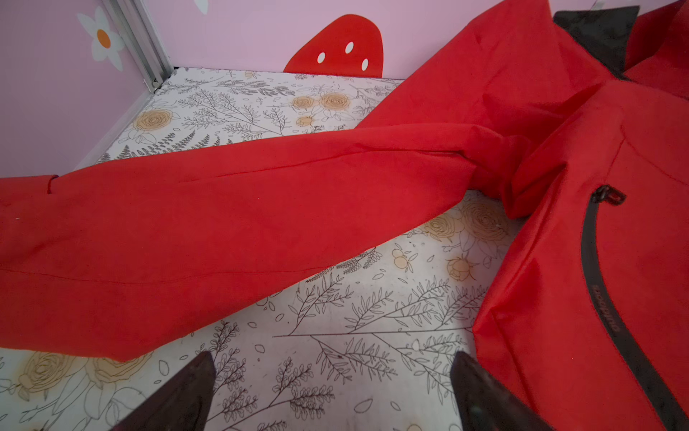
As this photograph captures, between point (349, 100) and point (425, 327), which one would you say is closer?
point (425, 327)

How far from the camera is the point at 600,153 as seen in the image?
158 mm

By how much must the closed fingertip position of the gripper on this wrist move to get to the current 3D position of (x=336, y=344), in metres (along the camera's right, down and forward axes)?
(-0.001, 0.023, 0.057)

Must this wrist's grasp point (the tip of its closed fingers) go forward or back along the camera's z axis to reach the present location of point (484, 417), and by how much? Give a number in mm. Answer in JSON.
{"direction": "back", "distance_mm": 21}

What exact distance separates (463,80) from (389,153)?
118 mm

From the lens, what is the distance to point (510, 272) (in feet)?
0.486

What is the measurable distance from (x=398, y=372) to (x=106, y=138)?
0.389 meters

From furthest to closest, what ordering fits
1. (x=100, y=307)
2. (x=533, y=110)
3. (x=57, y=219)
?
(x=533, y=110) > (x=57, y=219) > (x=100, y=307)

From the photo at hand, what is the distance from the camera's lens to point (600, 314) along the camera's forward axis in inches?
5.78

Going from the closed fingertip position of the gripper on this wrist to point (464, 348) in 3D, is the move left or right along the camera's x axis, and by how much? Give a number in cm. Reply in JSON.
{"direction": "right", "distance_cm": 7.8}

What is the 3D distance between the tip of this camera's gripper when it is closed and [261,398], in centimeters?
7.5

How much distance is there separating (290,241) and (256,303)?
0.049 m

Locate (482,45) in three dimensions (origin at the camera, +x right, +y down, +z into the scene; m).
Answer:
(0.147, -0.168, 0.246)

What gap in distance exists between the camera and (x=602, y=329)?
0.142 metres

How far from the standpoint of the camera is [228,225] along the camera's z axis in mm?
194

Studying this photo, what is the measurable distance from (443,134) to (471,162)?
0.118 ft

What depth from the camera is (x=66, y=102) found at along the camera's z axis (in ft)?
0.870

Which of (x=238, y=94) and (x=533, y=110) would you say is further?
(x=238, y=94)

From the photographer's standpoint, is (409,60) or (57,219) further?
(409,60)

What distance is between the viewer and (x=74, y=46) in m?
0.269

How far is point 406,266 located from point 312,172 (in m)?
0.111

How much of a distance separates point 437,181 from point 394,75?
23.8 centimetres

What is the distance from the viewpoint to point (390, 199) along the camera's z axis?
209 millimetres

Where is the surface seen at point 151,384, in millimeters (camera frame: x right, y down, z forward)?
(-109, 90, 140)

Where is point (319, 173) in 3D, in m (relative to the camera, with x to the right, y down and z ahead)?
(-0.018, -0.040, 0.218)

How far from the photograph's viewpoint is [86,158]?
0.271 meters

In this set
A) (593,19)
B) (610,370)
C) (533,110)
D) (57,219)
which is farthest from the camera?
(593,19)
